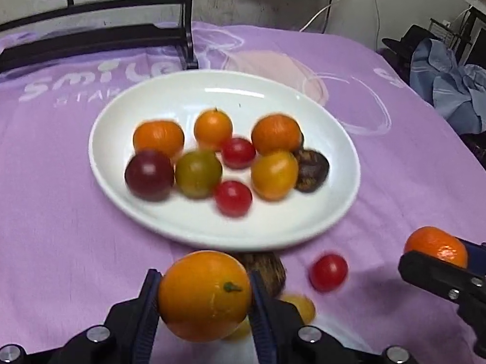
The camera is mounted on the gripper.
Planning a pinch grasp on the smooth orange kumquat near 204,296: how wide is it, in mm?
34 mm
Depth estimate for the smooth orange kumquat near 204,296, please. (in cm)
9.6 cm
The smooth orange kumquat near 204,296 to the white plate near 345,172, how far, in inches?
8.6 in
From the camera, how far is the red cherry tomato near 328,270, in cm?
19.5 cm
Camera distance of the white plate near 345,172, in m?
0.258 m
